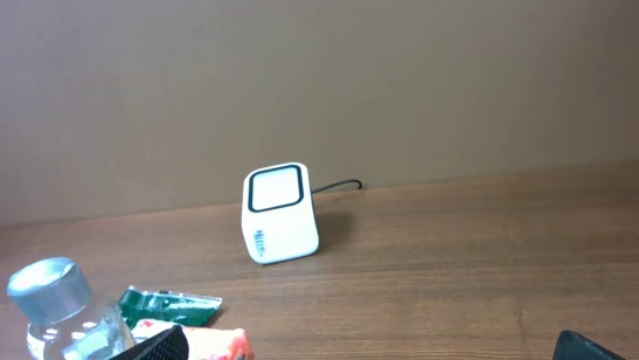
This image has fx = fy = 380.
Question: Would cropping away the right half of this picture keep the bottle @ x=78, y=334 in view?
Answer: yes

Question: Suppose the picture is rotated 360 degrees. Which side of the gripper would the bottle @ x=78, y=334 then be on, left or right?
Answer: left

